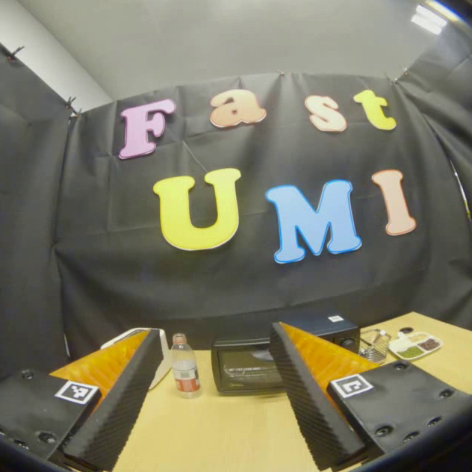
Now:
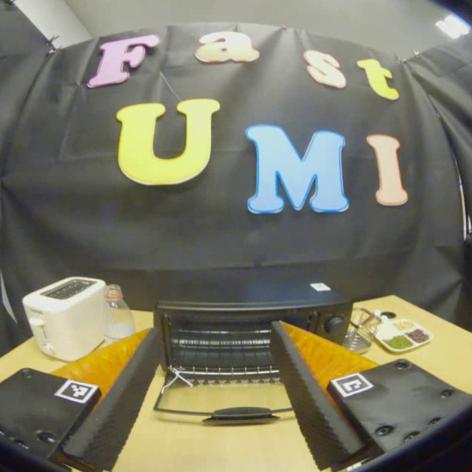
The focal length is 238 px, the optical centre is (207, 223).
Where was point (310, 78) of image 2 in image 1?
[314, 128]
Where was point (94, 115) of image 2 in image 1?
[131, 186]
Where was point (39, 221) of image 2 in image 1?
[96, 282]
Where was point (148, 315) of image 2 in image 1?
[207, 353]
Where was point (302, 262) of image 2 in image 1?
[326, 297]
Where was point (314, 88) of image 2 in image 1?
[318, 138]
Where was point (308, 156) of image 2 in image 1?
[321, 207]
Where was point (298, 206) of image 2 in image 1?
[317, 252]
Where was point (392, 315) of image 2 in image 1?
[409, 330]
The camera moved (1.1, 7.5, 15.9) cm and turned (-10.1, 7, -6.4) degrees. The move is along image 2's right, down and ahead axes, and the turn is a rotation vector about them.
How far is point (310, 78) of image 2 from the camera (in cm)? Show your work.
In image 1: (314, 128)
Lens distortion: too large to triangulate
Depth ≈ 73.5 cm
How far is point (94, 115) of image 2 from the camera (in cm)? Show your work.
In image 1: (131, 186)
Lens distortion: too large to triangulate
Depth ≈ 72.4 cm
